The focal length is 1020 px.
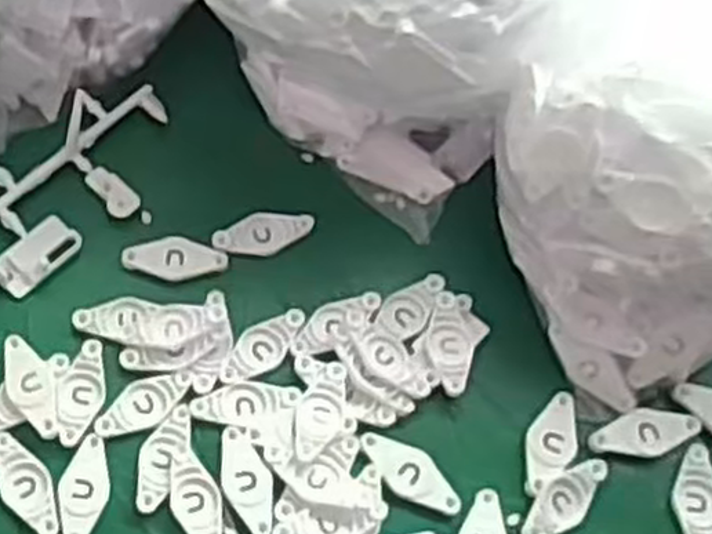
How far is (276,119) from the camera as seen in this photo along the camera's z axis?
572 mm

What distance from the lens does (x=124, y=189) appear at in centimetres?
54.4

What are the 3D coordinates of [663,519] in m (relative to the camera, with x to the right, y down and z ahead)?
(0.142, 0.120, 0.522)

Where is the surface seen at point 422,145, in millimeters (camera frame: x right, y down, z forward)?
(35, -67, 579)

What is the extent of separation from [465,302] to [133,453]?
18.7 cm

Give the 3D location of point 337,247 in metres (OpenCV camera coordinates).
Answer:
(-0.011, -0.010, 0.550)

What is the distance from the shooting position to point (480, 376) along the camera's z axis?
0.54 metres

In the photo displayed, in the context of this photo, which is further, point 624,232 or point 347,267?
point 347,267

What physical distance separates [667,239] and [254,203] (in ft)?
0.67

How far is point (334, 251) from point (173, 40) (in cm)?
15.8

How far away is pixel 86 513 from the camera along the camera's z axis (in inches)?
18.22

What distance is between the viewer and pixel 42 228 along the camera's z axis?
0.52 meters

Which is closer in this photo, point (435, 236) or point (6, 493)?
point (6, 493)

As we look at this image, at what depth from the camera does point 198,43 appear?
1.927ft

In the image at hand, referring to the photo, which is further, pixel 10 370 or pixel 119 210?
pixel 119 210

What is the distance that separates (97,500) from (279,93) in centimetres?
23.8

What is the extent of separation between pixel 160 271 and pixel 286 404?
0.10 meters

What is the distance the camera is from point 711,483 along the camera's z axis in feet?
1.73

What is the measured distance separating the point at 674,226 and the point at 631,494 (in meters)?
0.13

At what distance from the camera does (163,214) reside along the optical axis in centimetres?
54.3

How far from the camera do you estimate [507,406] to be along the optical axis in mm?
531
